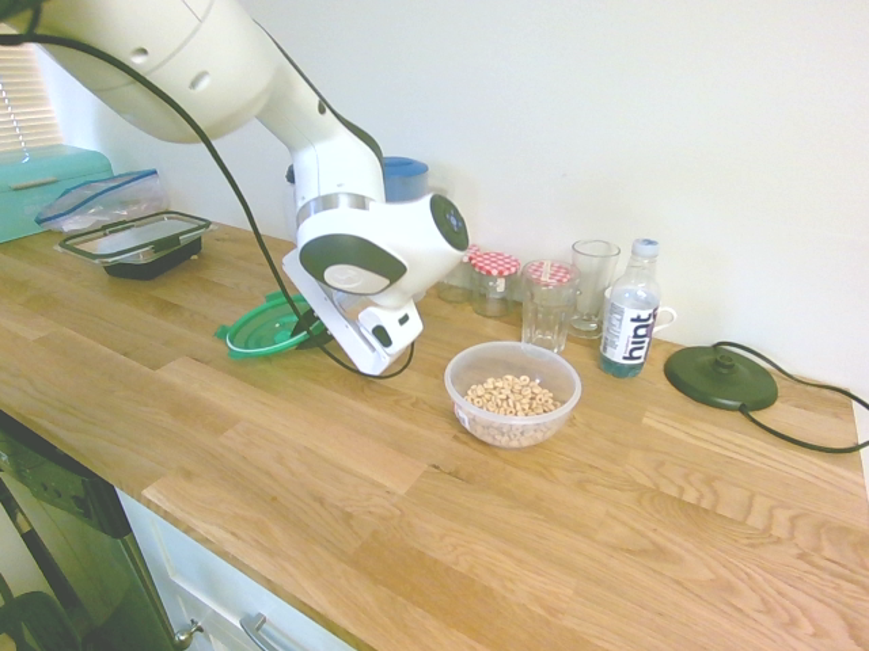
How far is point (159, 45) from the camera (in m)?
0.290
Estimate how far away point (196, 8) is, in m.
0.294
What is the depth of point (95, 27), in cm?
27.1
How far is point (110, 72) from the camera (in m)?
0.296
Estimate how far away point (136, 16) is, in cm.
27.6
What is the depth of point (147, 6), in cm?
27.6
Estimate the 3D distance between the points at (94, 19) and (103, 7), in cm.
0.8
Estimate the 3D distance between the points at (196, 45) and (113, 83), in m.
0.053
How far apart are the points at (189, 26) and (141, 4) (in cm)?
2.5
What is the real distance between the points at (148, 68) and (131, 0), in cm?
3.5
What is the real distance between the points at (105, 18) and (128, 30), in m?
0.011
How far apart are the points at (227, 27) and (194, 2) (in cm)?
2.3
